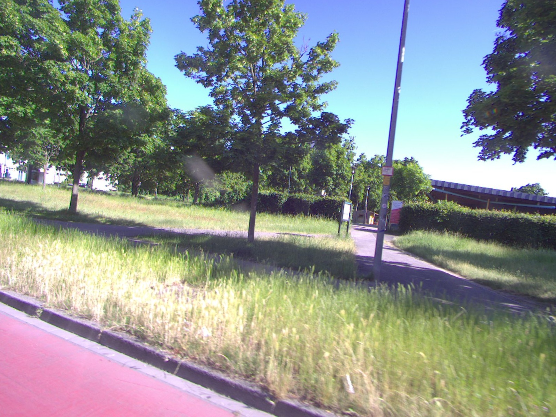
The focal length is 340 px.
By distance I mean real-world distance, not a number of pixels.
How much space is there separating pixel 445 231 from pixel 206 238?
1731 centimetres

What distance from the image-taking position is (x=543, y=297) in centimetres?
786

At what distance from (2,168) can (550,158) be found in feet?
305

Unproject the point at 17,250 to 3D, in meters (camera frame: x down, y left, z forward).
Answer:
(0.66, 4.30, 5.69)

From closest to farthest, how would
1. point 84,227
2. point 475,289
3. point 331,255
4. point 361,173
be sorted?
point 475,289
point 331,255
point 84,227
point 361,173

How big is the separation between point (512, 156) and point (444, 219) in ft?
44.3

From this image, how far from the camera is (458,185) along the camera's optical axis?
27.7 m

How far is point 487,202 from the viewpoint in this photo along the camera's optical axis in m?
28.3

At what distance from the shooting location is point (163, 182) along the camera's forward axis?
41579 mm

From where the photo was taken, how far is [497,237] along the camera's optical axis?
20.7 metres

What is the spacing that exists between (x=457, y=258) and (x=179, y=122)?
11594 mm

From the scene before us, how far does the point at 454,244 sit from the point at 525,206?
1347 cm

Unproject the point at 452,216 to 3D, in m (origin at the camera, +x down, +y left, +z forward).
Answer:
(0.48, -11.15, 21.81)

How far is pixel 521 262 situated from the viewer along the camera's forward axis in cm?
1461

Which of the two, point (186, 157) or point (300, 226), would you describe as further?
point (300, 226)

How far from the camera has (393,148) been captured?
7.67 m

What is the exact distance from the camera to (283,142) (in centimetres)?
1023

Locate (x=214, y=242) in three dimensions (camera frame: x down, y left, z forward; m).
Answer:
(0.99, 1.91, 10.35)

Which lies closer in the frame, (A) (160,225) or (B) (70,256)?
(B) (70,256)

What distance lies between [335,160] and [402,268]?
59.2ft

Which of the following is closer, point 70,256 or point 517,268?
point 70,256

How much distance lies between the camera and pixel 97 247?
6564 mm

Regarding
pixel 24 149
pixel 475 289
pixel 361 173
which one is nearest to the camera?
pixel 475 289
